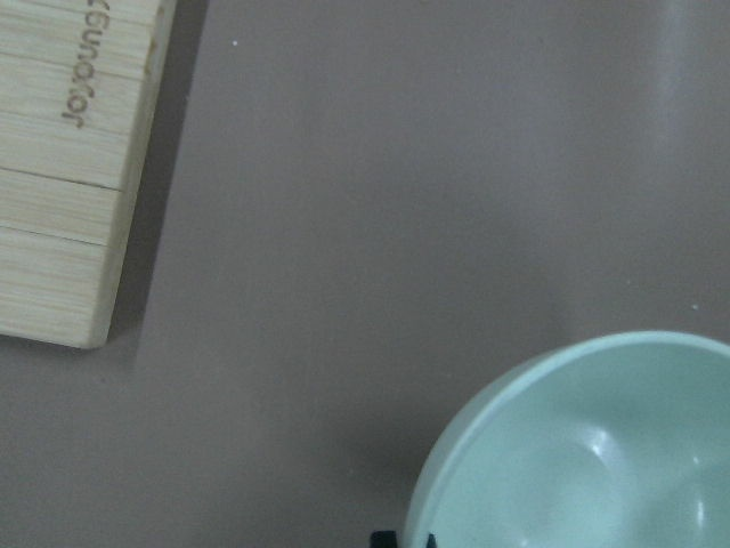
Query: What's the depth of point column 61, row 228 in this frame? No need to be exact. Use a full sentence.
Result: Looking through the camera, point column 61, row 228 is about 19 cm away.
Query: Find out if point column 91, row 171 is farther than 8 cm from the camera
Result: Yep
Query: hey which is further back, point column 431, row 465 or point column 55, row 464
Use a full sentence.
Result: Checking point column 431, row 465 against point column 55, row 464, the farther from the camera turns out to be point column 55, row 464.
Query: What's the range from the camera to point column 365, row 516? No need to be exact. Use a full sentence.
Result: The distance from the camera to point column 365, row 516 comes out to 20 cm.
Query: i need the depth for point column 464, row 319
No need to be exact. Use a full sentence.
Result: The scene depth at point column 464, row 319 is 20 cm.
